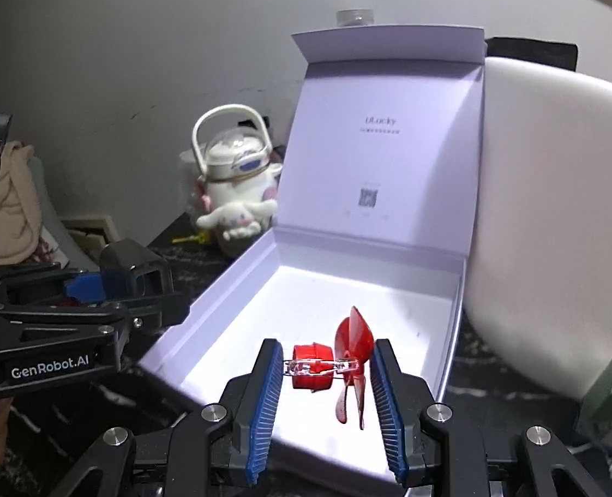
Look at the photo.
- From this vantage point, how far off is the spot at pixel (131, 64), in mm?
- The distance from the camera to the spot at pixel (131, 64) is 617 mm.
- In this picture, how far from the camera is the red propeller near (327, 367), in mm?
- In this image, the depth of the red propeller near (327, 367) is roughly 122 mm.
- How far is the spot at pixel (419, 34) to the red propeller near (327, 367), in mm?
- From the spot at pixel (419, 34) to the red propeller near (327, 367) it is 345 mm.
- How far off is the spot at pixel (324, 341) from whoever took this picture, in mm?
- Seen from the camera, the spot at pixel (324, 341) lies at a depth of 311 mm.
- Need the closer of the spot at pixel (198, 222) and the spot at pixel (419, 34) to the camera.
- Comparing the spot at pixel (198, 222) with the spot at pixel (419, 34), the nearer to the camera is the spot at pixel (419, 34).
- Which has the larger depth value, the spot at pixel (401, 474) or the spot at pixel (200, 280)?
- Comparing how far the spot at pixel (401, 474) and the spot at pixel (200, 280) are from the camera, the farther is the spot at pixel (200, 280).
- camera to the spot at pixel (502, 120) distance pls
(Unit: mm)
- From the lens, the spot at pixel (502, 120) is about 230 mm away.
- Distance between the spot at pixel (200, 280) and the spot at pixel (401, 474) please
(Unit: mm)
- The spot at pixel (200, 280) and the spot at pixel (401, 474) sit about 397 mm from each other.
